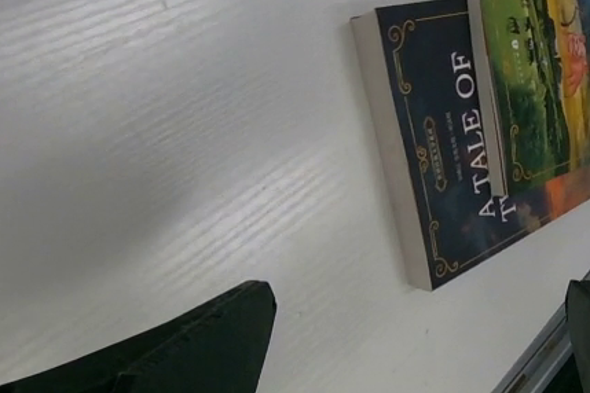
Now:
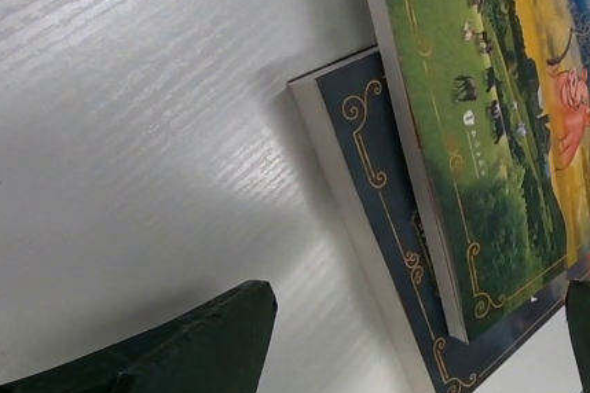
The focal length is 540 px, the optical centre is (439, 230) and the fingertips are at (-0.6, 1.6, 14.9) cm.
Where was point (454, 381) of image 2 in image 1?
[442, 261]
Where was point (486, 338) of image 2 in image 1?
[468, 234]
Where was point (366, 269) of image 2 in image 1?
[384, 154]
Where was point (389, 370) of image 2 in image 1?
[392, 249]
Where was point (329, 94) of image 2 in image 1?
[383, 20]
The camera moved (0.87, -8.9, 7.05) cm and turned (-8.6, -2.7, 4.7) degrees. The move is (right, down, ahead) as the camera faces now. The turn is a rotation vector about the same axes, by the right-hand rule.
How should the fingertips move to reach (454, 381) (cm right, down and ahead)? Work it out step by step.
Match in image 1: (442, 261)
Lens distortion: small
Without the rotation = (442, 261) rotated by (8.6, 2.7, -4.7) degrees = (467, 178)
Disparity in y = 178 − 381 = -203 px
Pixels from centre = 178 − 230 = -52 px
Depth = (focal length × move down − pixels from centre × move ahead) / disparity = (540 × (-8.9) − (-52) × 7.05) / (-203) = (-4806 − (-366.6)) / (-203) = -4439.4 / (-203) = 21.9 cm
Right of the camera = (x − centre x) × depth / focal length = (454 − 439) × 21.9 / 540 = 0.6 cm
Down from the camera = (y − centre y) × depth / focal length = (381 − 230) × 21.9 / 540 = 6.1 cm
Offset = (right, down, depth) − fingertips = (0.6, 6.1, 21.9) − (-0.6, 1.6, 14.9) = (1.2, 4.5, 7.0) cm
Would the fingertips close on that exact spot? no
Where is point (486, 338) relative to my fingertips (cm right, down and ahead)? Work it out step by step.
Match in image 1: (468, 234)
Lens distortion: small
Without the rotation = (468, 234) rotated by (8.6, 2.7, -4.7) degrees = (491, 149)
Disparity in y = 149 − 338 = -189 px
Pixels from centre = 149 − 230 = -81 px
Depth = (focal length × move down − pixels from centre × move ahead) / disparity = (540 × (-8.9) − (-81) × 7.05) / (-189) = (-4806 − (-571.05)) / (-189) = -4234.95 / (-189) = 22.4 cm
Right of the camera = (x − centre x) × depth / focal length = (486 − 439) × 22.4 / 540 = 1.9 cm
Down from the camera = (y − centre y) × depth / focal length = (338 − 230) × 22.4 / 540 = 4.5 cm
Offset = (right, down, depth) − fingertips = (1.9, 4.5, 22.4) − (-0.6, 1.6, 14.9) = (2.5, 2.9, 7.5) cm
Would the fingertips close on that exact spot? no
